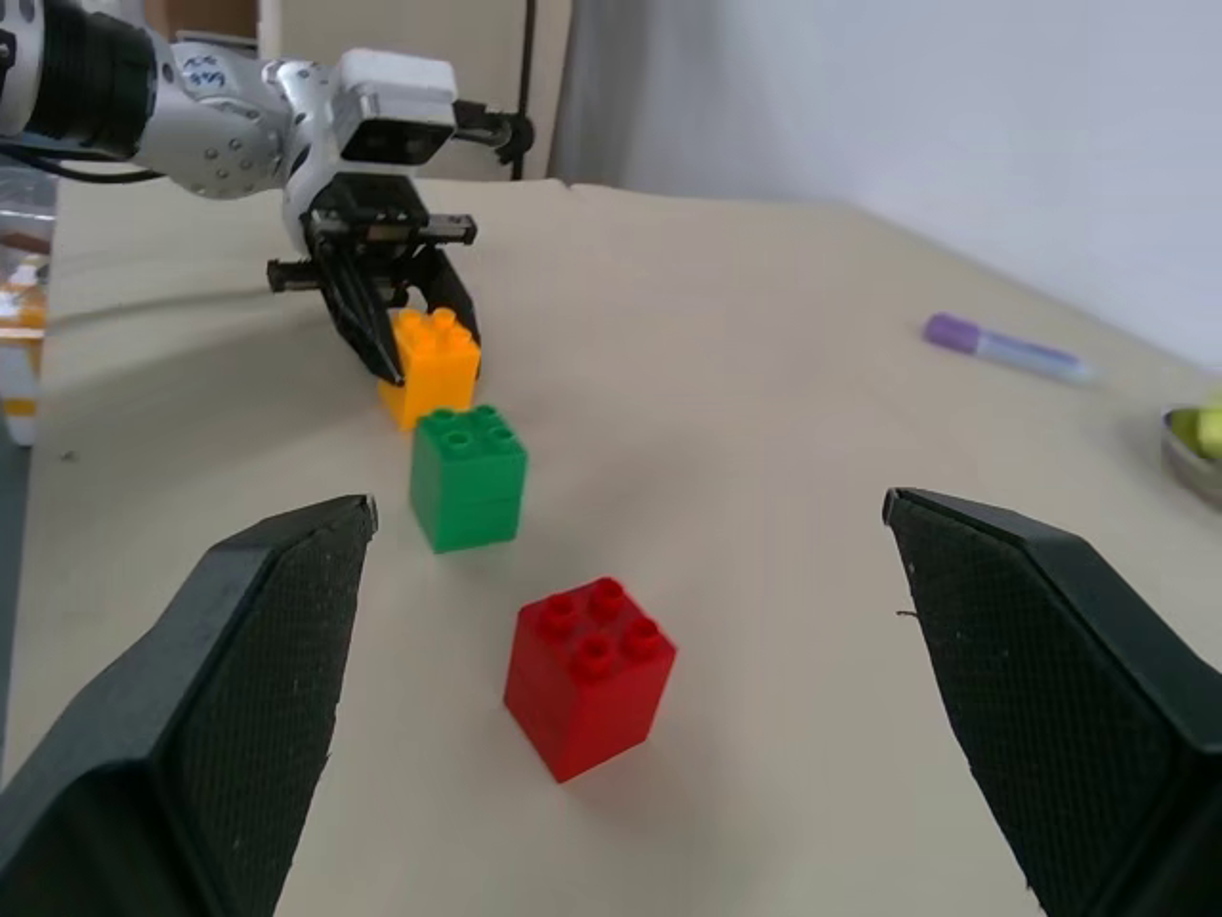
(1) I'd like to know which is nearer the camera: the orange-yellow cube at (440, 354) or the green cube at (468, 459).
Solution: the green cube
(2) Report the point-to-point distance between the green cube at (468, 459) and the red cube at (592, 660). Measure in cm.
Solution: approximately 9.6 cm
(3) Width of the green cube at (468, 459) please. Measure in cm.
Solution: approximately 4.2 cm
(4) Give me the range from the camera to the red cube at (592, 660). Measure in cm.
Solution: approximately 18.4 cm
